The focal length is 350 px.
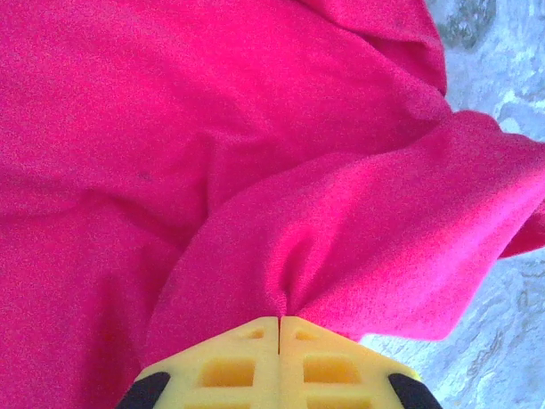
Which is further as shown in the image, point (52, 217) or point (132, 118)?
point (132, 118)

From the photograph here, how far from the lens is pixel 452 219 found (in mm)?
141

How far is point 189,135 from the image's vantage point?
202 millimetres

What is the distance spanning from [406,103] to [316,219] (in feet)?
0.50

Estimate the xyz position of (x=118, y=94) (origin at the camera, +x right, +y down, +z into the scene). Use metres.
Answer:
(-0.085, -0.060, 0.192)

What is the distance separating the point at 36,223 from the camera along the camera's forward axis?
168mm

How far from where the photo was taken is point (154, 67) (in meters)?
0.20

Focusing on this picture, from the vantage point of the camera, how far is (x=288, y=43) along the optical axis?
229 mm

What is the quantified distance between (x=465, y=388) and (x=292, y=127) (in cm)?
24.8

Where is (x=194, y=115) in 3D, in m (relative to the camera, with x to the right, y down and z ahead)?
(-0.045, -0.052, 0.202)

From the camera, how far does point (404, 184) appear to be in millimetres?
166

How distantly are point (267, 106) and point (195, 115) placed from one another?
0.154ft

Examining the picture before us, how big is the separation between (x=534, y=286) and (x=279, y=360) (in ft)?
1.16

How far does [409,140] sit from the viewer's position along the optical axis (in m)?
0.25

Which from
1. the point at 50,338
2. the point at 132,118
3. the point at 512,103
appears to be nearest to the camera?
the point at 50,338

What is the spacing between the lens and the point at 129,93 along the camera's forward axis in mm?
193

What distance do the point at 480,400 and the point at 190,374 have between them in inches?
12.38

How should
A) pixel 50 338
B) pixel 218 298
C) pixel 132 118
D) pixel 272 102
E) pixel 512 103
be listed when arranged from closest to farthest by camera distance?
pixel 218 298 < pixel 50 338 < pixel 132 118 < pixel 272 102 < pixel 512 103

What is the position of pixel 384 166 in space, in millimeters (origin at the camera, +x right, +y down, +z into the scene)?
(56, -19, 175)

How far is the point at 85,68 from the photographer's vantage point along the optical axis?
18.7 centimetres

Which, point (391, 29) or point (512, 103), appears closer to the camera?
point (391, 29)

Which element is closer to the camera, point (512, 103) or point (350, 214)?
point (350, 214)

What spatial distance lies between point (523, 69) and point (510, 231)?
0.28m
